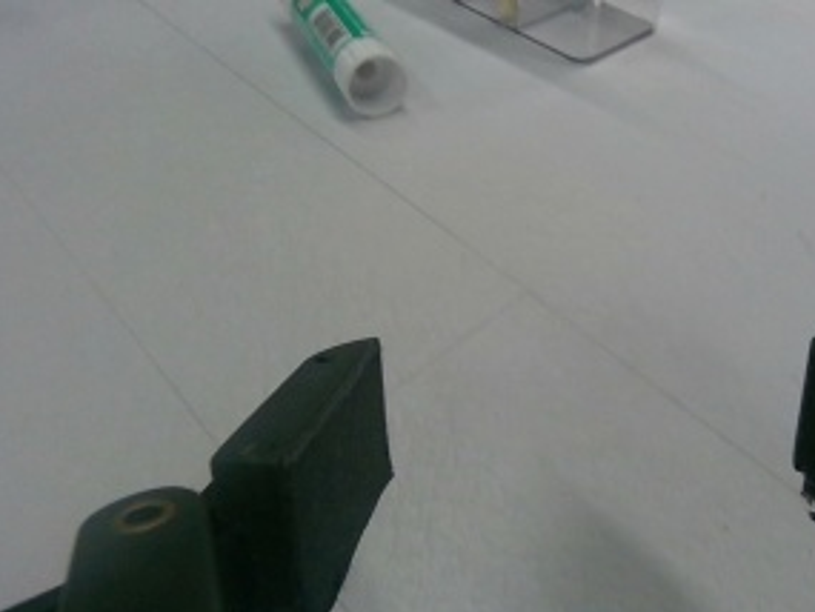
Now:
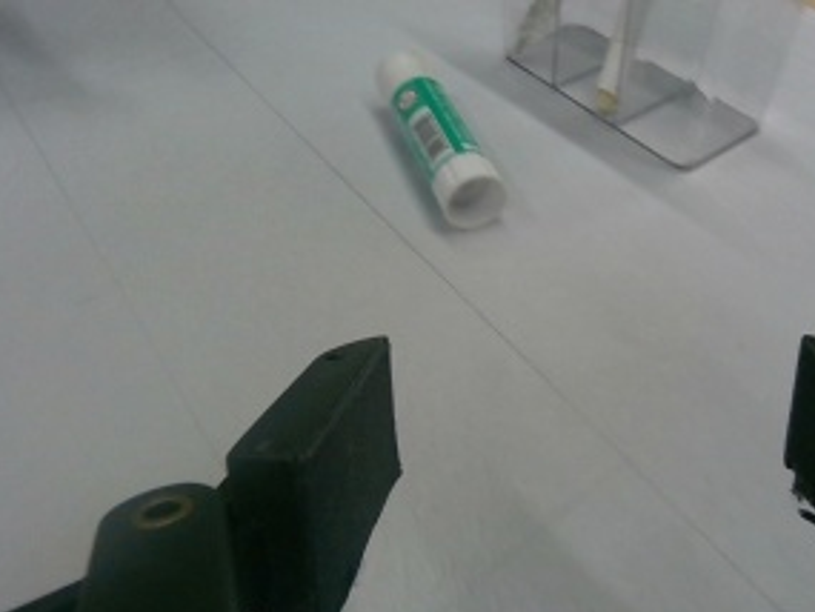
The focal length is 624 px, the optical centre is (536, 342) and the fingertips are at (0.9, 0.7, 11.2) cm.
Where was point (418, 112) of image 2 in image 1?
[317, 9]
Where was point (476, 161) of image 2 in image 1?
[373, 44]
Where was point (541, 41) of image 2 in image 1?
out of view
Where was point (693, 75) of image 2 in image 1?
out of view
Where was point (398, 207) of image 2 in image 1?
[303, 100]
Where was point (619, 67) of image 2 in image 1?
out of view
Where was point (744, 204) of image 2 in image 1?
[643, 91]
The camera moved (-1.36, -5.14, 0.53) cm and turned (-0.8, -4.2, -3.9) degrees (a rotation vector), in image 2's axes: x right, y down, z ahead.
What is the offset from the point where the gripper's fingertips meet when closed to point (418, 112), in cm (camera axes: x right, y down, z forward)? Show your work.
Match in image 1: (317, 9)
Lens distortion: small
With the camera's turn undone = (317, 9) rotated by (0.8, 4.2, 3.9) degrees = (389, -7)
Shift in y = -7 − 112 = -119 px
Pixels from centre = -7 − 342 = -349 px
Depth = (focal length × move down − pixels from centre × move ahead) ÷ shift = (624 × (-5.14) − (-349) × 0.53) ÷ (-119) = (-3207.36 − (-184.97)) ÷ (-119) = -3022.39 ÷ (-119) = 25.4 cm
Right of the camera = (x − centre x) × depth ÷ focal length = (418 − 536) × 25.4 ÷ 624 = -4.8 cm
Down from the camera = (y − centre y) × depth ÷ focal length = (112 − 342) × 25.4 ÷ 624 = -9.4 cm
From the fingertips = (right, down, depth) − fingertips = (-4.8, -9.4, 25.4) − (0.9, 0.7, 11.2) = (-5.7, -10.1, 14.2) cm
Between the fingers? no
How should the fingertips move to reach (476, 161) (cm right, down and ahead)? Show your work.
Match in image 1: (373, 44)
Lens distortion: small
With the camera's turn undone = (373, 44) rotated by (0.8, 4.2, 3.9) degrees = (441, 29)
Shift in y = 29 − 161 = -132 px
Pixels from centre = 29 − 342 = -313 px
Depth = (focal length × move down − pixels from centre × move ahead) ÷ shift = (624 × (-5.14) − (-313) × 0.53) ÷ (-132) = (-3207.36 − (-165.89)) ÷ (-132) = -3041.47 ÷ (-132) = 23.0 cm
Right of the camera = (x − centre x) × depth ÷ focal length = (476 − 536) × 23.0 ÷ 624 = -2.2 cm
Down from the camera = (y − centre y) × depth ÷ focal length = (161 − 342) × 23.0 ÷ 624 = -6.7 cm
From the fingertips = (right, down, depth) − fingertips = (-2.2, -6.7, 23.0) − (0.9, 0.7, 11.2) = (-3.1, -7.4, 11.8) cm
Between the fingers? no
